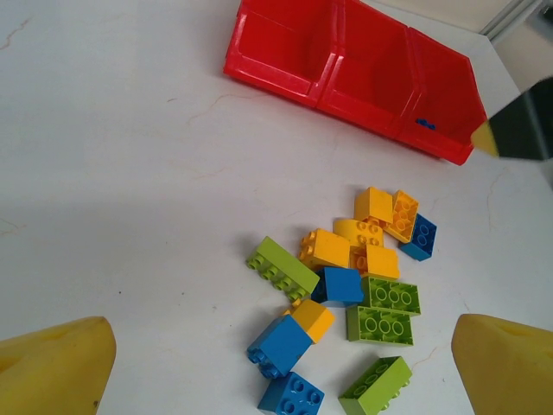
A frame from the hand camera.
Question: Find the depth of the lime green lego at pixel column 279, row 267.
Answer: Approximately 30 centimetres

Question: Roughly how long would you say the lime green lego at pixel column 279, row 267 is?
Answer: Approximately 6 centimetres

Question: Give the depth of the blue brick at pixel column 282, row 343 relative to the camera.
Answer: Approximately 28 centimetres

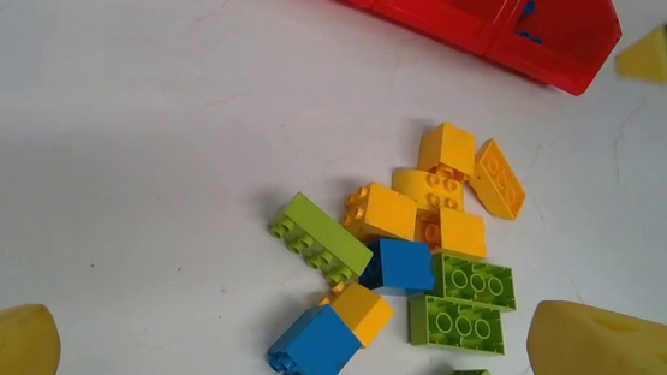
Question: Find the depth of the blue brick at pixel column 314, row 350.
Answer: Approximately 27 centimetres

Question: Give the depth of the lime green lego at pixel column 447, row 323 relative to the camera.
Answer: Approximately 32 centimetres

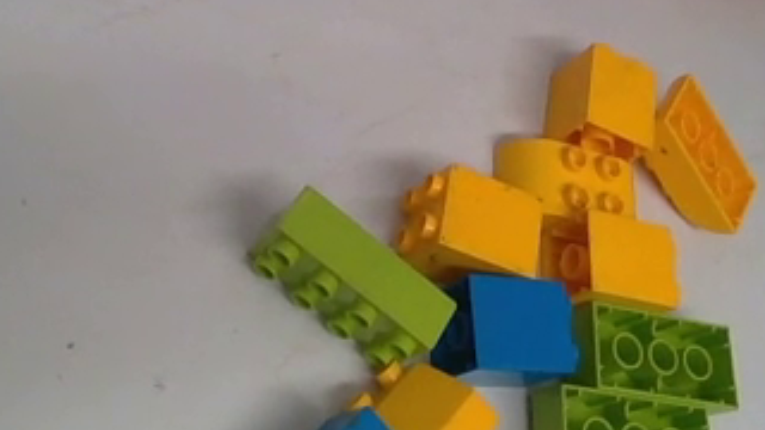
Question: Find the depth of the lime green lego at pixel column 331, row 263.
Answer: Approximately 30 centimetres

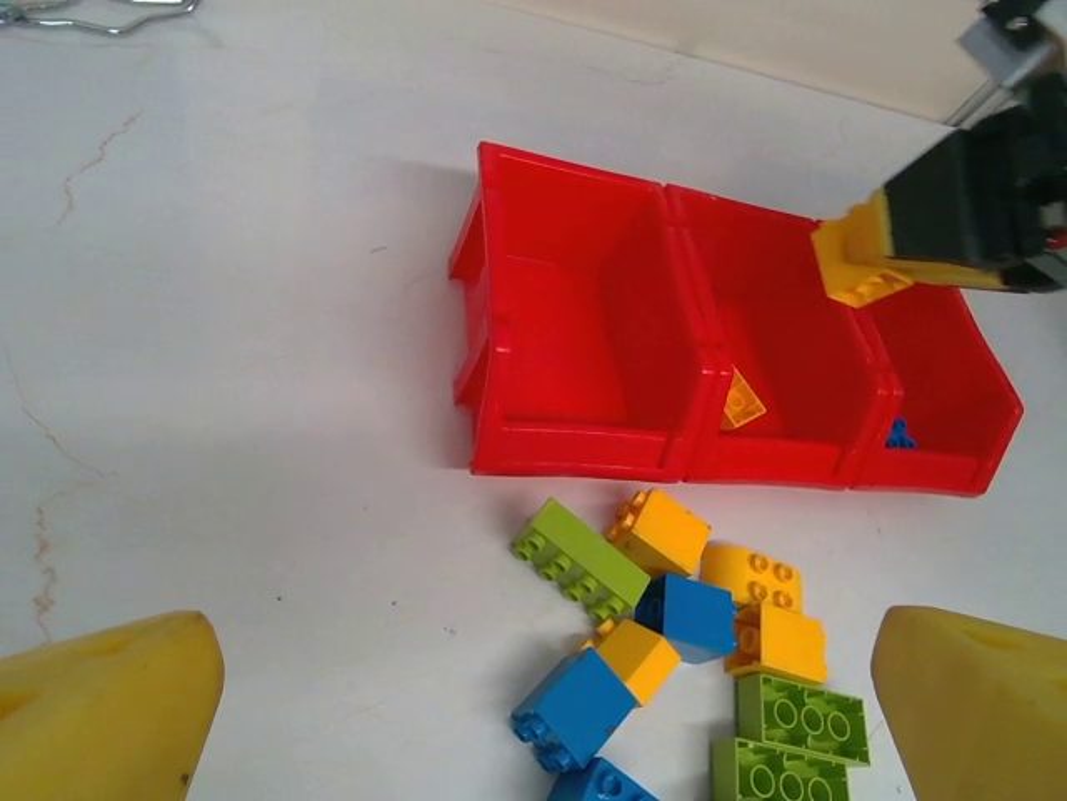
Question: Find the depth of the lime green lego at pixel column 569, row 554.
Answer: Approximately 31 centimetres

